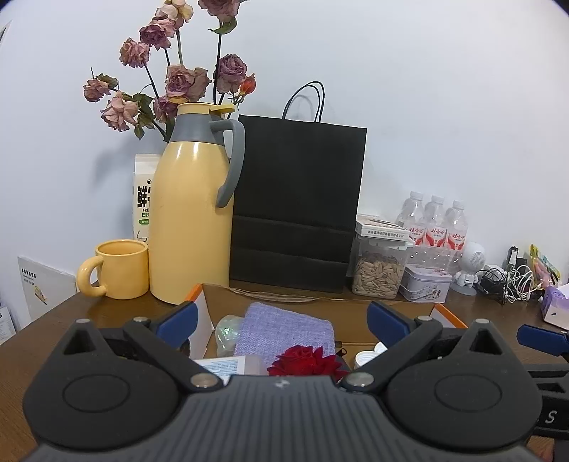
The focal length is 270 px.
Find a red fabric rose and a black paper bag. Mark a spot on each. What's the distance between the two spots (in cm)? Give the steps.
Red fabric rose: at (299, 360), depth ≈ 17.7 cm
Black paper bag: at (297, 193), depth ≈ 49.5 cm
Offset across the image ≈ 17.3 cm
Depth offset = 49.5 - 17.7 = 31.8 cm
Distance = sqrt(offset across the image^2 + depth offset^2) = sqrt(17.3^2 + 31.8^2) = 36.2 cm
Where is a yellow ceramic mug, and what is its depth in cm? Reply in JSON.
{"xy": [121, 260], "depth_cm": 35.1}
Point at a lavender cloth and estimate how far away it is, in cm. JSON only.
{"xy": [269, 329], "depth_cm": 25.9}
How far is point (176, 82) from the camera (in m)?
0.357
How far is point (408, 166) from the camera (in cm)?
57.3
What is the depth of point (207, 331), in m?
0.305
